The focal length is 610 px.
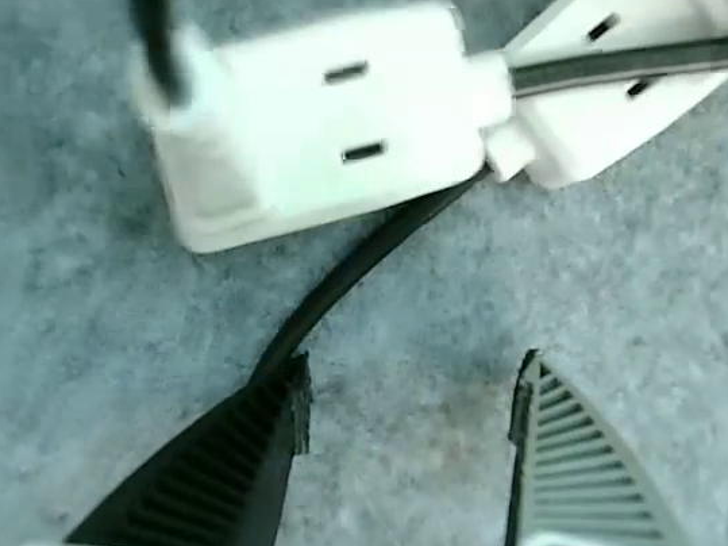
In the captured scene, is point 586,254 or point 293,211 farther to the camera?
point 586,254

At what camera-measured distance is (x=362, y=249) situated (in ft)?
0.387

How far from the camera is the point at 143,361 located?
0.112 m

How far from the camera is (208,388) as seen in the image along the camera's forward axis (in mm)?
115

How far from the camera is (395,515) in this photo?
126 mm

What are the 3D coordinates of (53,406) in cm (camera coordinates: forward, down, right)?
(10.9, 2.4, -5.6)

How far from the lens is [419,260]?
123 millimetres

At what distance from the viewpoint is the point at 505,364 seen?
0.129 m

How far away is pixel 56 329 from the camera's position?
0.108m

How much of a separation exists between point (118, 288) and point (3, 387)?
0.087ft

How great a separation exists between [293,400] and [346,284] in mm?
24

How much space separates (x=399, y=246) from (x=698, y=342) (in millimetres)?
73

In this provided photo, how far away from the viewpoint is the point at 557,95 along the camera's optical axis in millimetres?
108

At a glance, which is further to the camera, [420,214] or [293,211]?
[420,214]

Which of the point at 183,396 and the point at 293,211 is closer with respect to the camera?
the point at 293,211

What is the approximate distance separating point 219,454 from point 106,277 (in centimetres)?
3.9

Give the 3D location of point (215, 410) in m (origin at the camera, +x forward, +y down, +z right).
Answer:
(0.104, 0.024, -0.026)
